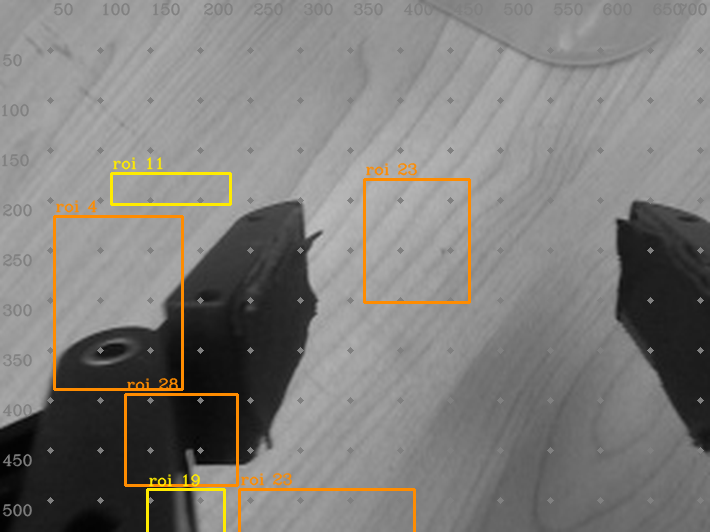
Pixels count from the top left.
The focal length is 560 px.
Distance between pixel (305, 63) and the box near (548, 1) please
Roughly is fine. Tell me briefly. The distance from pixel (305, 63) to the box near (548, 1) is 81 millimetres.
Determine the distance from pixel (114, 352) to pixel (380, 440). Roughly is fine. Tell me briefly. distance from pixel (114, 352) to pixel (380, 440) is roughly 80 millimetres
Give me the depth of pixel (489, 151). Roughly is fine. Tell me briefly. The camera sees pixel (489, 151) at a depth of 154 millimetres.
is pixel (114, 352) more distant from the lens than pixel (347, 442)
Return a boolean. false
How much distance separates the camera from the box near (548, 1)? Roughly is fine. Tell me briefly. The depth of the box near (548, 1) is 161 millimetres.
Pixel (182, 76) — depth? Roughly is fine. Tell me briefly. From the lens, pixel (182, 76) is about 209 millimetres away.
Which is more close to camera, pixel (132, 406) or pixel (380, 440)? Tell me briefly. Of pixel (132, 406) and pixel (380, 440), the one in front from the camera's view is pixel (132, 406).
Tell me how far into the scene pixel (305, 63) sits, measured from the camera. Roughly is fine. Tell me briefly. Pixel (305, 63) is at a depth of 190 millimetres.
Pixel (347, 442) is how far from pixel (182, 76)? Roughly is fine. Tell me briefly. The distance of pixel (182, 76) from pixel (347, 442) is about 144 millimetres.
